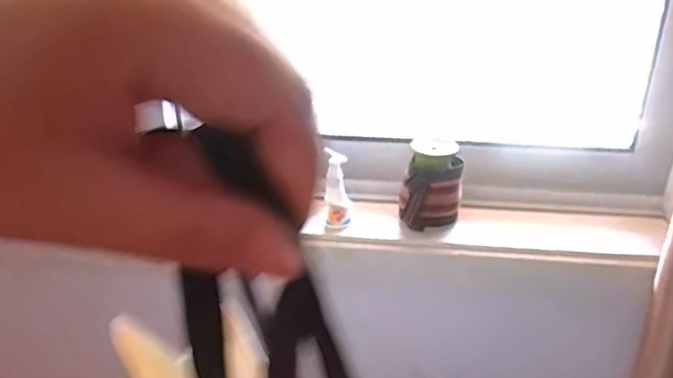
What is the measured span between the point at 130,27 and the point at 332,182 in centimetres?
56.6

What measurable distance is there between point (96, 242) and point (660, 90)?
2.572ft

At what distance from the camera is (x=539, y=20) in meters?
2.27

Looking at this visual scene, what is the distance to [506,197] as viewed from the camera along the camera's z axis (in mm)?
814

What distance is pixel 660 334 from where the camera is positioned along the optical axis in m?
0.70

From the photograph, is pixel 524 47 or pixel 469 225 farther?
pixel 524 47

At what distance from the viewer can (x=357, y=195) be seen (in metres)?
0.80

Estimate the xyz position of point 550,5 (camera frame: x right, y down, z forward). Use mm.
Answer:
(804, -690, 2243)

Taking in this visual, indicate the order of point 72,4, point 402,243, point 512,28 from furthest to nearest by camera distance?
point 512,28 > point 402,243 > point 72,4

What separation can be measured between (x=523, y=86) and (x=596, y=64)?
0.28 m

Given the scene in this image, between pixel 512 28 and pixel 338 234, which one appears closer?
pixel 338 234

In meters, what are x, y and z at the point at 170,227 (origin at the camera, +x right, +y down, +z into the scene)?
(-0.040, 0.009, 0.144)

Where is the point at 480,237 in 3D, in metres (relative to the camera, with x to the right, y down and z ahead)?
(0.189, 0.064, 0.783)

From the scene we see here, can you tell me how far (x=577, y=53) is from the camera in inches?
91.79

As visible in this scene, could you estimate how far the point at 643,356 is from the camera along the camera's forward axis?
0.73 m

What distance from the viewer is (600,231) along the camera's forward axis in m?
0.78

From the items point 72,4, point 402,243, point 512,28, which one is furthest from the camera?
point 512,28

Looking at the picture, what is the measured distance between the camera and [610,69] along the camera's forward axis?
233.6 centimetres

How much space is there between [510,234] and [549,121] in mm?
1845

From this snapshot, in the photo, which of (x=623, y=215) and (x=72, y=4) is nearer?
(x=72, y=4)

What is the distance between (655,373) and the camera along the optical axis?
0.72 metres

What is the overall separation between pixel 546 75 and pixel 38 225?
246.7 cm

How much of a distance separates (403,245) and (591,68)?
1.95 metres
